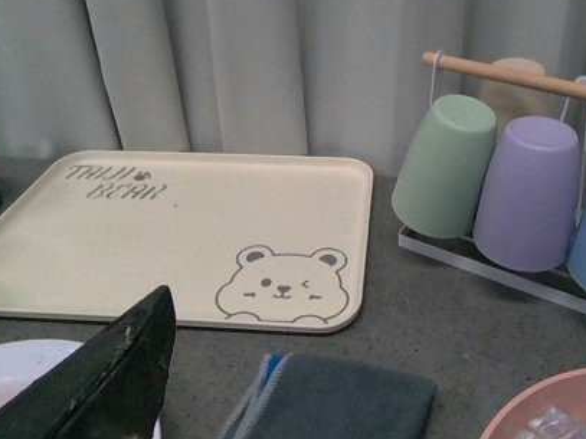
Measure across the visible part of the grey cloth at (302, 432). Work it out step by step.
Physical size ≈ 13.5 cm
Edges: (222, 432), (422, 432)
Size in pixels = 422 - 222 = 200 px
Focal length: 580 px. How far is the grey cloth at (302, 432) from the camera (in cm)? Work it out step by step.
Depth = focal length × physical size / size in pixels = 580 × 13.5 / 200 = 39.1 cm
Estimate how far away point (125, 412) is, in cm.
8.1
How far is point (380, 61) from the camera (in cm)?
61.3
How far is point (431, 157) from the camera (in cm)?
46.4
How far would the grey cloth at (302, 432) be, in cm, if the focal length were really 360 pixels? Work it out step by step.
Depth = focal length × physical size / size in pixels = 360 × 13.5 / 200 = 24.3 cm
